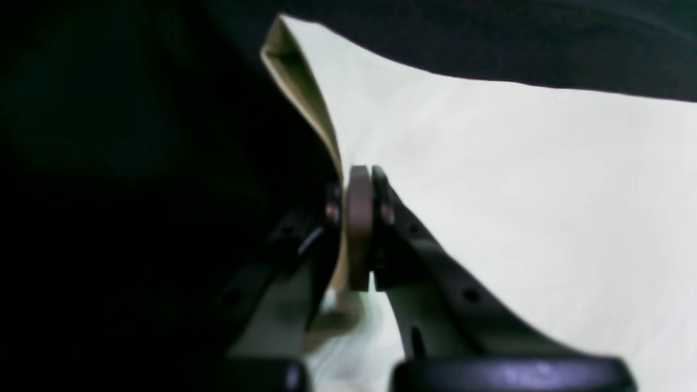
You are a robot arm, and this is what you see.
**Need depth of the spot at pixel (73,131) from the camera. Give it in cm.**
16.5 centimetres

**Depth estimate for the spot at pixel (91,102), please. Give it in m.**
0.169 metres

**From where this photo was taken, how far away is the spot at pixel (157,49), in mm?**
179 millimetres

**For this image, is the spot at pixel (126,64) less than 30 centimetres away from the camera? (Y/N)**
Y

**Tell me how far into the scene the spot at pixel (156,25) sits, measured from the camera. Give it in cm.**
18.0 centimetres

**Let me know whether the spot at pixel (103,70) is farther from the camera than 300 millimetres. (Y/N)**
N

